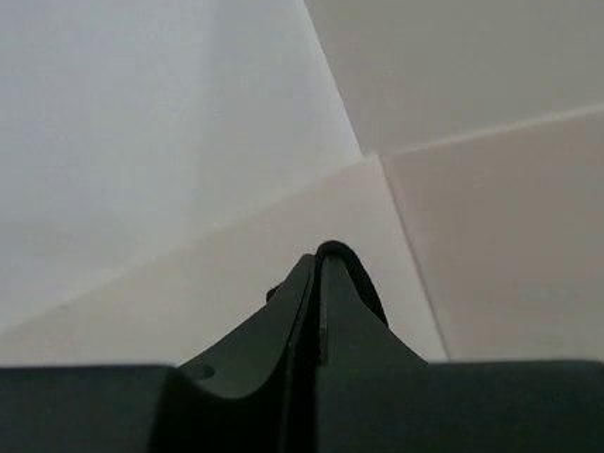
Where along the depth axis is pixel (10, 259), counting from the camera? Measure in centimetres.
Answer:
approx. 74.0 cm
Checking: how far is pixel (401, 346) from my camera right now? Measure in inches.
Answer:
approx. 3.3 in
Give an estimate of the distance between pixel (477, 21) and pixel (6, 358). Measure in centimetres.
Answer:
approx. 79.9 cm
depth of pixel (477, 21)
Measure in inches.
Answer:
approx. 31.2 in
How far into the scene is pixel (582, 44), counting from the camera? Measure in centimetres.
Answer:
approx. 67.6 cm
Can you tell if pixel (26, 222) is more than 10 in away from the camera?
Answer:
yep
